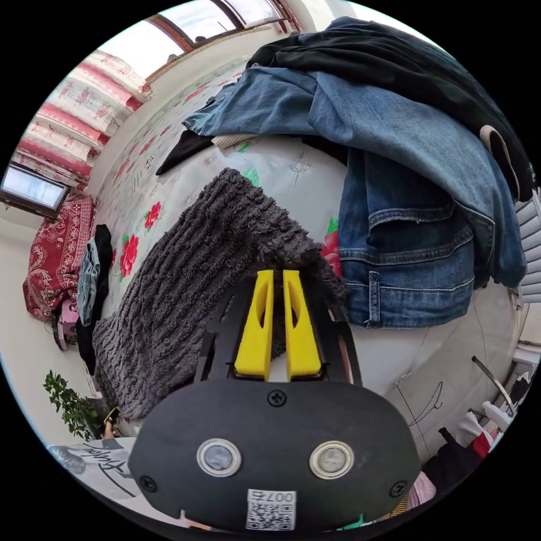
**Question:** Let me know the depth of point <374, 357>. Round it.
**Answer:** Somewhere near 0.17 m.

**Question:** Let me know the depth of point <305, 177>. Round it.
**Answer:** Somewhere near 0.24 m.

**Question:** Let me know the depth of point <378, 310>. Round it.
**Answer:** Somewhere near 0.16 m.

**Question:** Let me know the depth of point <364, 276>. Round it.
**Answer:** Somewhere near 0.17 m.

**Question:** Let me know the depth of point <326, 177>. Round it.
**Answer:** Somewhere near 0.23 m.

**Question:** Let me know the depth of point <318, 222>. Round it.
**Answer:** Somewhere near 0.23 m.

